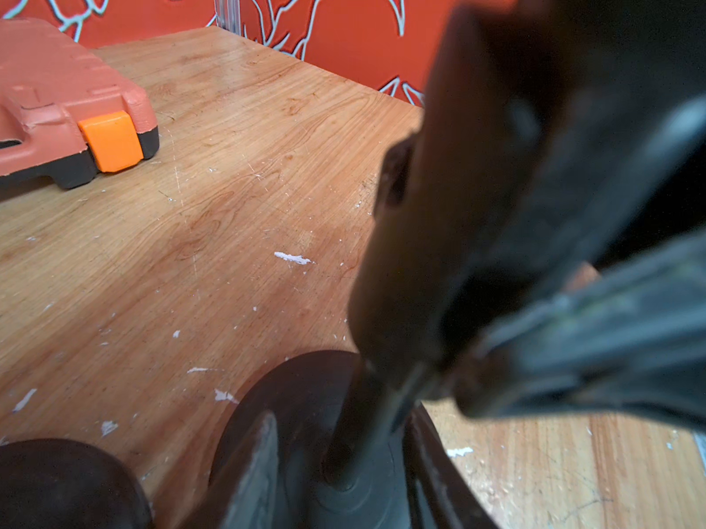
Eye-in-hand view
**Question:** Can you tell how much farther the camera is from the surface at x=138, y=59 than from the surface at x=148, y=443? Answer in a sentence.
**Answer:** The gap is 25.1 cm.

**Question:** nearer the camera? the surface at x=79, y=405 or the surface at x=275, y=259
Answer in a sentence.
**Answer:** It's the surface at x=79, y=405.

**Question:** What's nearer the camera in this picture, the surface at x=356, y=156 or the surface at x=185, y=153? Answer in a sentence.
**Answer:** The surface at x=185, y=153 is closer.

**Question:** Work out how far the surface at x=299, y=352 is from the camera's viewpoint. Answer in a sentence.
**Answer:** That's 18.6 cm.

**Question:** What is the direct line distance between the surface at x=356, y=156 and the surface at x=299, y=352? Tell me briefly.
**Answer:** Approximately 23.9 cm.

